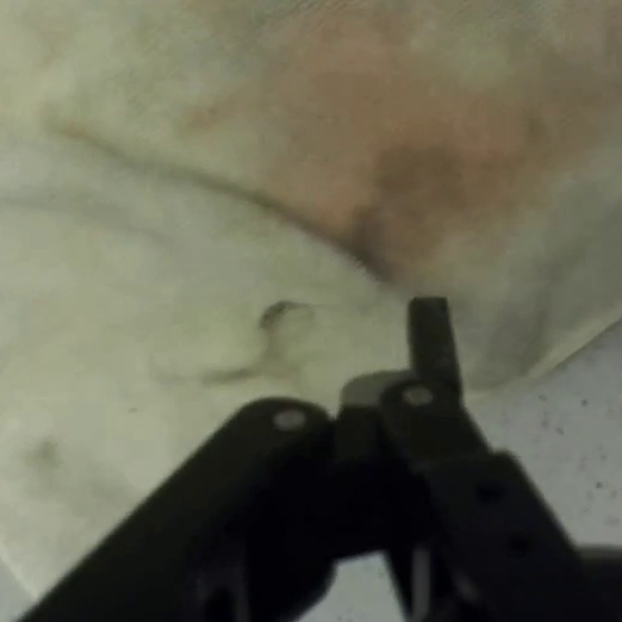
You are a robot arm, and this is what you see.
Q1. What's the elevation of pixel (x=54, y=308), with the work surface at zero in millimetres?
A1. about 0 millimeters

